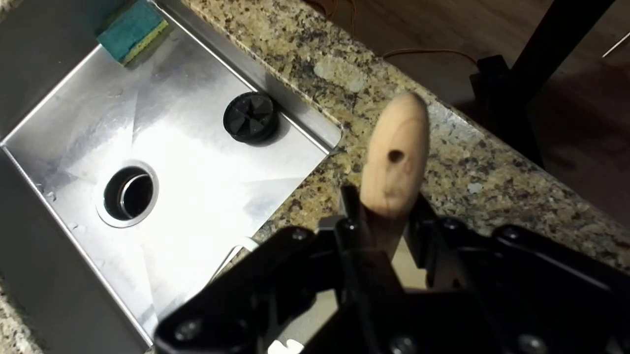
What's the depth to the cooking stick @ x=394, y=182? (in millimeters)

138 mm

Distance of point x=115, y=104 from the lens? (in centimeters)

63.4 cm

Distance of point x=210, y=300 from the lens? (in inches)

3.6 in

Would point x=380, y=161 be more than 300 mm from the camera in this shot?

no

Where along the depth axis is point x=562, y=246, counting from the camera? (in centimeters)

11.6 cm

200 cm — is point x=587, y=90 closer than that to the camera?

yes

